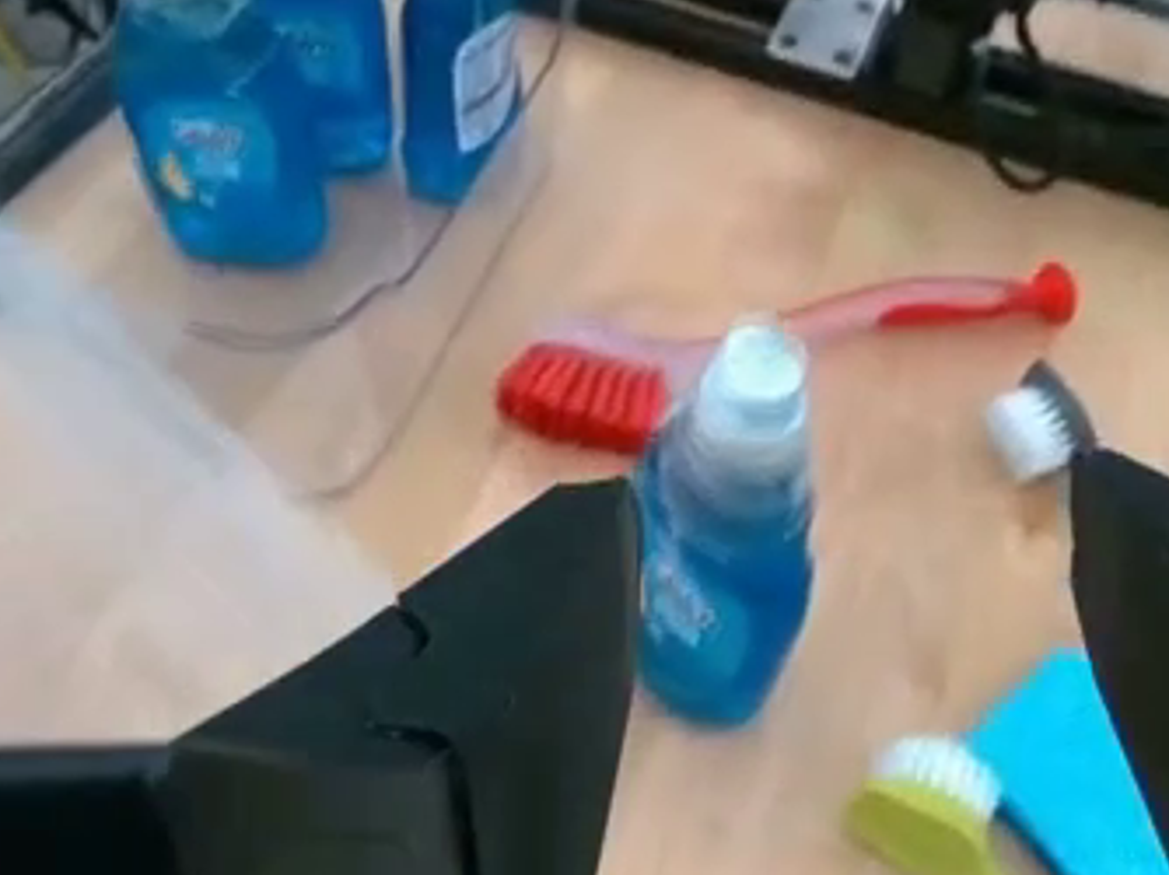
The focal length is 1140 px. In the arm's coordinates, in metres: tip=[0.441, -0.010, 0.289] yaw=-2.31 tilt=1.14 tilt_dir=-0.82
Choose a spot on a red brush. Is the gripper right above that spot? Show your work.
Red brush: at (593, 383)
Spot straight below the gripper: below the picture
Error right in the picture: about -0.024 m
Error up in the picture: about 0.223 m
Picture right, in the arm's axes = (cos(yaw), sin(yaw)) = (cos(-2.31), sin(-2.31)) = (-0.674, -0.739)
Picture up, in the arm's axes = (-sin(yaw), cos(yaw)) = (0.739, -0.674)
Move = error right * picture right + error up * picture up = -0.024 * (-0.674, -0.739) + 0.223 * (0.739, -0.674) = (0.181, -0.133) m
Target = tip + move = (0.441, -0.010) + (0.181, -0.133) = (0.622, -0.143) m
Distance to move = sqrt(0.181^2 + (-0.133)^2) = 0.225 m
Lined up (within 0.02 m)? 0.225 >= 0.02, so no
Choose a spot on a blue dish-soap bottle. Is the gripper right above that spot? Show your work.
Blue dish-soap bottle: at (460, 85)
Spot straight below the gripper: below the picture
Error right in the picture: about -0.094 m
Error up in the picture: about 0.341 m
Picture right, in the arm's axes = (cos(yaw), sin(yaw)) = (cos(-2.31), sin(-2.31)) = (-0.674, -0.739)
Picture up, in the arm's axes = (-sin(yaw), cos(yaw)) = (0.739, -0.674)
Move = error right * picture right + error up * picture up = -0.094 * (-0.674, -0.739) + 0.341 * (0.739, -0.674) = (0.315, -0.160) m
Target = tip + move = (0.441, -0.010) + (0.315, -0.160) = (0.756, -0.170) m
Distance to move = sqrt(0.315^2 + (-0.160)^2) = 0.353 m
Lined up (within 0.02 m)? 0.353 >= 0.02, so no
